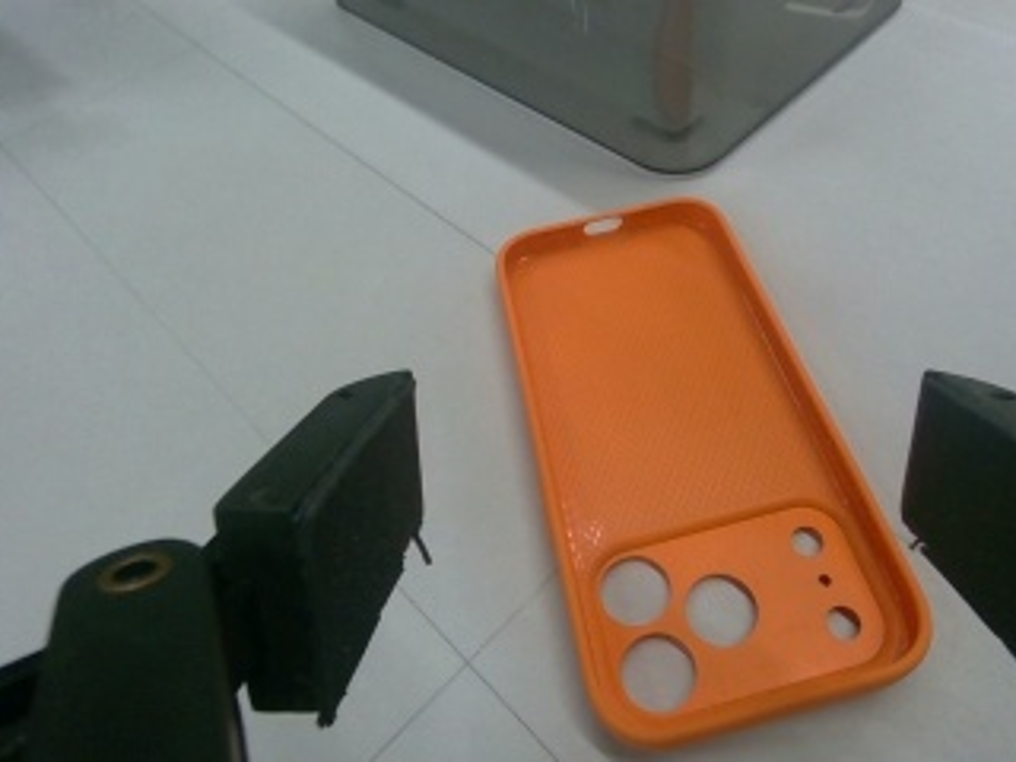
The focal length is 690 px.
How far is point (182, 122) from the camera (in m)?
0.291
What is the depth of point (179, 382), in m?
0.214
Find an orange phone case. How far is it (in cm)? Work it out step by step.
Pixel: (690, 452)
Edges: (548, 503), (832, 423)
Size in the image = sqrt((832 - 548)**2 + (503 - 423)**2) = 295 px
Actual size ~ 7.6 cm
Depth = focal length * actual size / size in the image = 690 * 7.6 / 295 = 17.8 cm
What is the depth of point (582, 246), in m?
0.232
